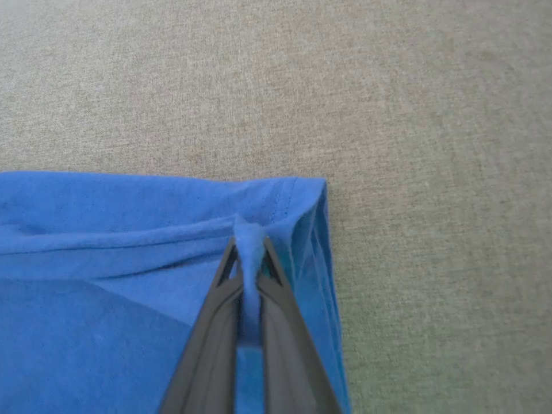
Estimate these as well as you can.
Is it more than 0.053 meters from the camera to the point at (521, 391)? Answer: yes
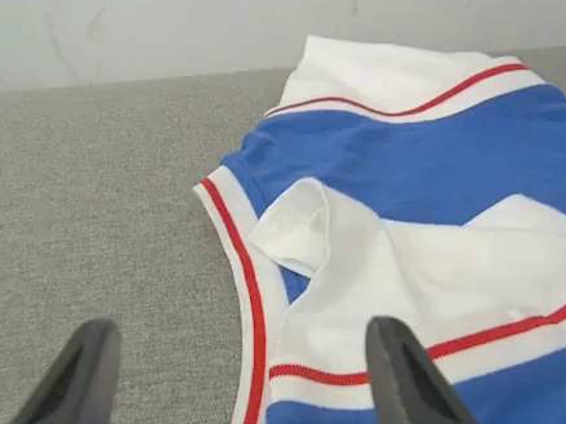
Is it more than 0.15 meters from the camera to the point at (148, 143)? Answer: yes
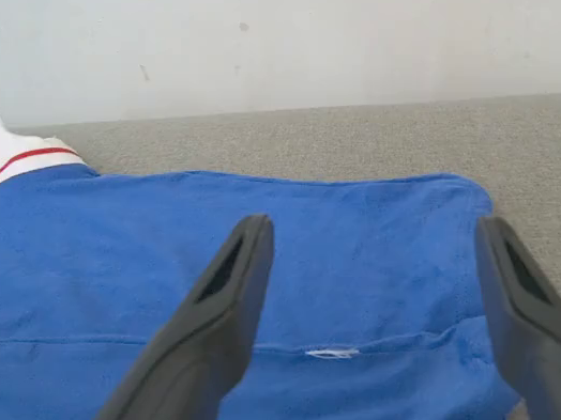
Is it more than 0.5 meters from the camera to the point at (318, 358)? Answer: no
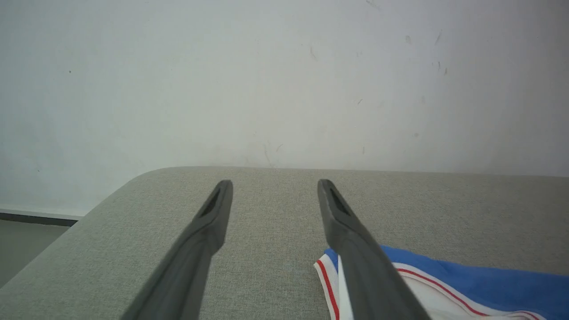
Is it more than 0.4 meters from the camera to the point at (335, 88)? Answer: yes
